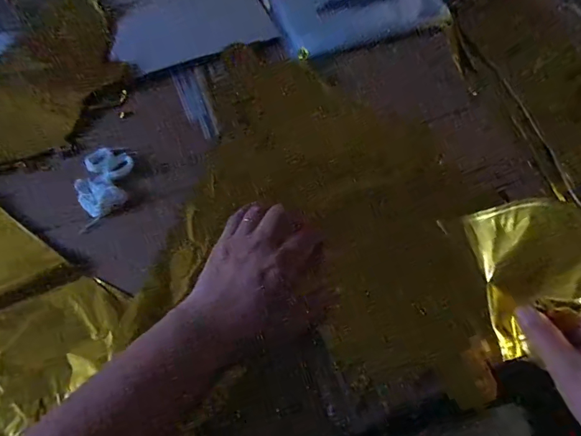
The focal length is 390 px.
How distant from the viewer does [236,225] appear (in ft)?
1.106

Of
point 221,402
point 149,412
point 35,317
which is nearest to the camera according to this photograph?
point 149,412

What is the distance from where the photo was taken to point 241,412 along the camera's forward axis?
285mm

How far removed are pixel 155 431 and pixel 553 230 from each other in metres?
0.314

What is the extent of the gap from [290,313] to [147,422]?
132mm

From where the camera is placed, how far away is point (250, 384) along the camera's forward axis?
297 mm

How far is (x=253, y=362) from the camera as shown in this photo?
30.4 centimetres

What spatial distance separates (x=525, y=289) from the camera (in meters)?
0.296

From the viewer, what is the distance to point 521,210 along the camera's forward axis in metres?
0.306

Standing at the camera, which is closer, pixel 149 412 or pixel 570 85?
pixel 149 412

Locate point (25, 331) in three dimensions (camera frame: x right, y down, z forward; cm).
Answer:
(-23.2, 9.9, 34.0)

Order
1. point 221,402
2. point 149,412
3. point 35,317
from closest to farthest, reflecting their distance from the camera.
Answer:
1. point 149,412
2. point 221,402
3. point 35,317

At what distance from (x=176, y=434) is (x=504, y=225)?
0.957ft

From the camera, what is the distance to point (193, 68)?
0.464 m

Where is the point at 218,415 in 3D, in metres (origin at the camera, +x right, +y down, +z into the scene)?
(-0.051, 0.141, 0.277)

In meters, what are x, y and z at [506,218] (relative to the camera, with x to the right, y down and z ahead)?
(0.175, 0.000, 0.315)

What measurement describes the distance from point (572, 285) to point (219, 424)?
26.7cm

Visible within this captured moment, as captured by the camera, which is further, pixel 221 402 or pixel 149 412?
pixel 221 402

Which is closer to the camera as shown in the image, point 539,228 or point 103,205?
point 539,228

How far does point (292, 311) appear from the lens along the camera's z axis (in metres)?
0.335

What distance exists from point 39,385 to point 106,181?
19.0 cm

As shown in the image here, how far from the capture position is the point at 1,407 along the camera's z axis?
0.301 metres

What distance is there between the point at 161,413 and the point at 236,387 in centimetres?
5.5
